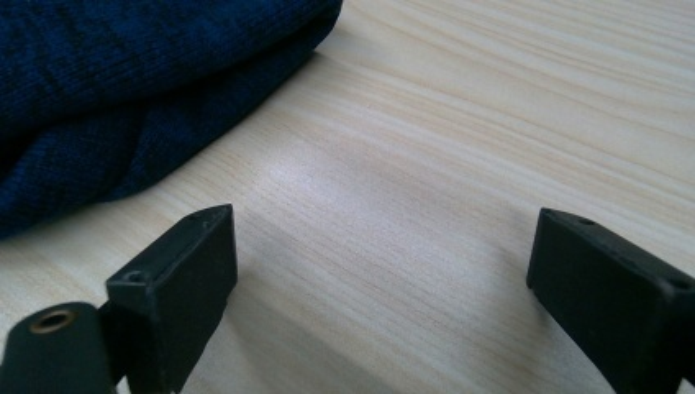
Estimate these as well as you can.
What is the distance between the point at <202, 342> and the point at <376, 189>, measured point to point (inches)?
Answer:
about 2.7 inches
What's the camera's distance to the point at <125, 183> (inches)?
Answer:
about 4.4 inches
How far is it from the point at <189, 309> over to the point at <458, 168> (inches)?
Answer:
about 3.6 inches
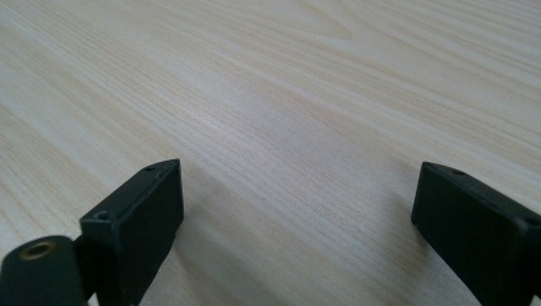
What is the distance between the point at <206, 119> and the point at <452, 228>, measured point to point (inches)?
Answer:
about 3.8 inches
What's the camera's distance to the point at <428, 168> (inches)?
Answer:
about 3.1 inches
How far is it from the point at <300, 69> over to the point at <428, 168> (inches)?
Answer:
about 3.1 inches
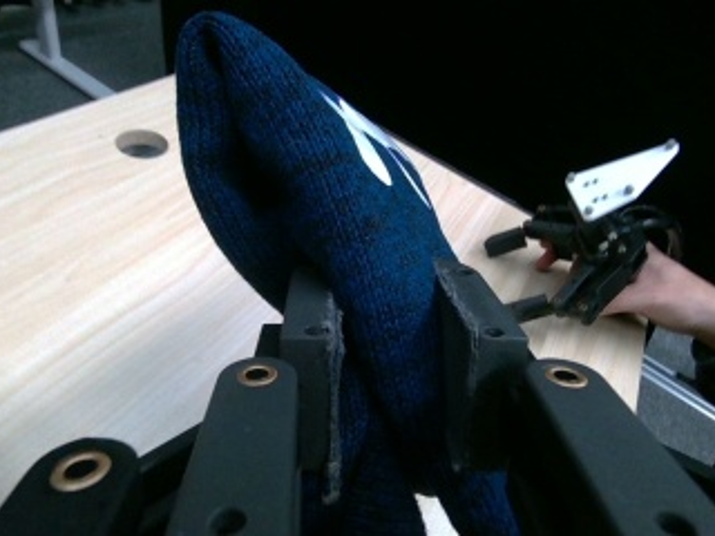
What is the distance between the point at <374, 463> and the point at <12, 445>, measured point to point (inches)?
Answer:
about 10.6 inches
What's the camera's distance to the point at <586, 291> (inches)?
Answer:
about 16.4 inches
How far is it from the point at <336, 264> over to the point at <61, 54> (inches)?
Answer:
about 81.3 inches
